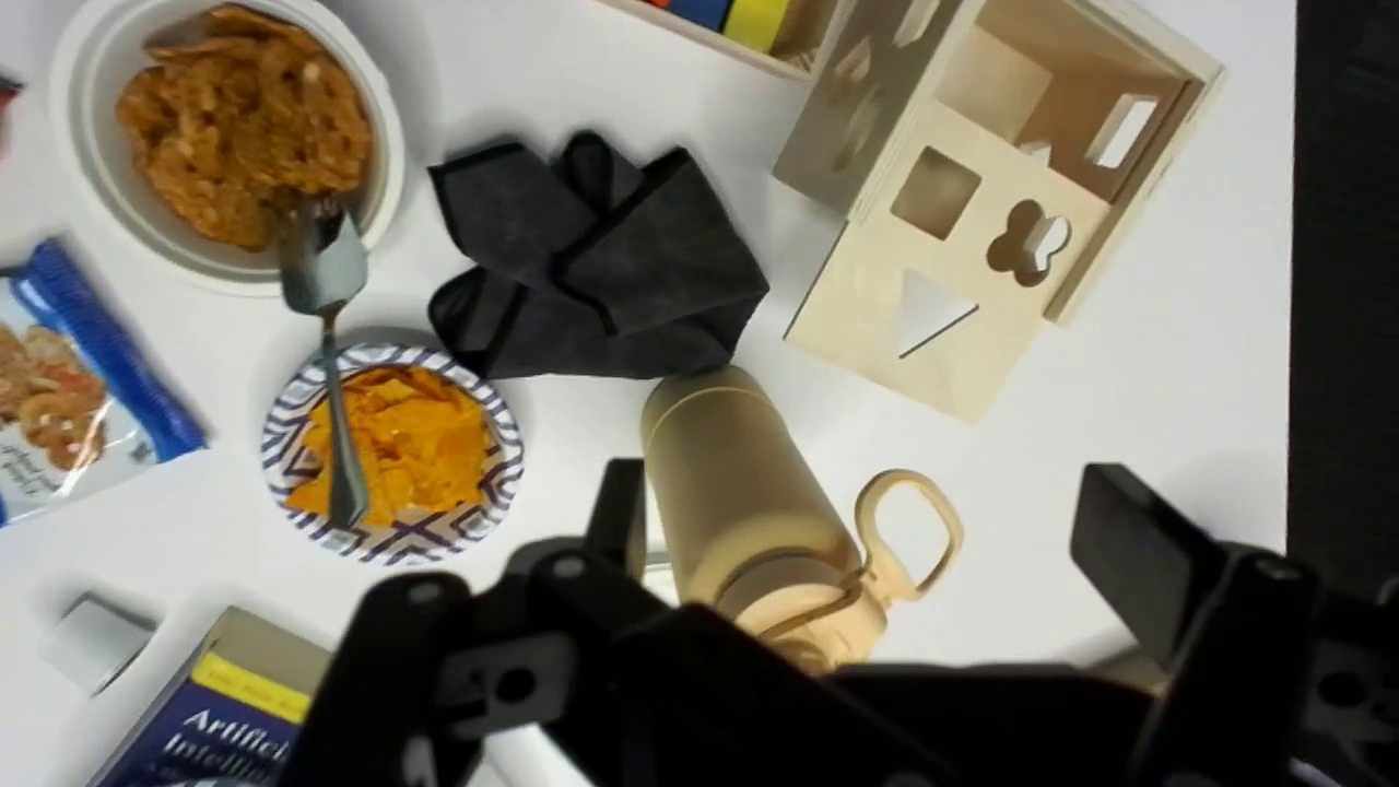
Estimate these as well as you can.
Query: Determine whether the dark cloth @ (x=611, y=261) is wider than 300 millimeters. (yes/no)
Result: No.
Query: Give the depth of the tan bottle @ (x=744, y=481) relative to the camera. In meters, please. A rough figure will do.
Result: 0.40 meters.
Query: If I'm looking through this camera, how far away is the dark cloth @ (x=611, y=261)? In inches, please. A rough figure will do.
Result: 18 inches.
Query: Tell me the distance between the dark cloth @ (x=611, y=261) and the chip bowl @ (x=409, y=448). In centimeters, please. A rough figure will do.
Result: 18 centimeters.
